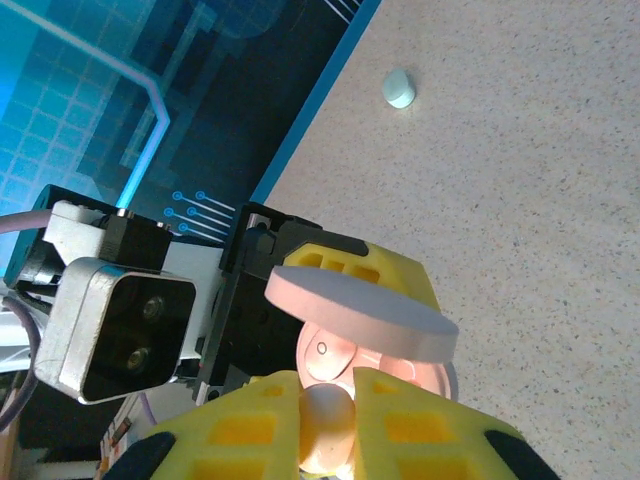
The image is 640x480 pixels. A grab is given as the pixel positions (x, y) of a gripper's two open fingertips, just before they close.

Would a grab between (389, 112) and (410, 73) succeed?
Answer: Yes

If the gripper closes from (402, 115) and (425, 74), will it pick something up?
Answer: No

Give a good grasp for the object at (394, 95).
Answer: [[386, 110], [418, 74]]

